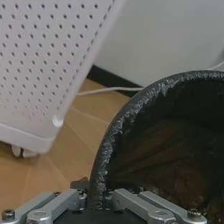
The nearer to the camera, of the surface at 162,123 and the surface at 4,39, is the surface at 162,123.
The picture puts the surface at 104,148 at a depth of 19.1 centimetres.
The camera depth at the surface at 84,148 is 73.5 centimetres.
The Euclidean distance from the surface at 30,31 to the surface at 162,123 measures 26.2 centimetres.
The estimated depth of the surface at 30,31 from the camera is 40.7 centimetres.
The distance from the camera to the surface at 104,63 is 102.8 centimetres.
